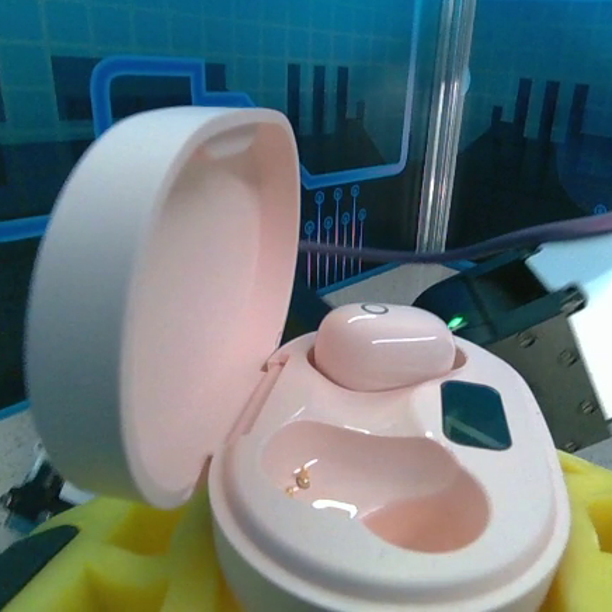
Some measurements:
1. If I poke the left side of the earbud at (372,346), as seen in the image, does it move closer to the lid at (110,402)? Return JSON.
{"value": "no"}
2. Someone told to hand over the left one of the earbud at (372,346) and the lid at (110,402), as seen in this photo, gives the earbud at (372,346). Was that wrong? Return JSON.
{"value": "yes"}
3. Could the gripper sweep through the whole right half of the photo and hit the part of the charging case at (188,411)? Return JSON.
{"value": "no"}
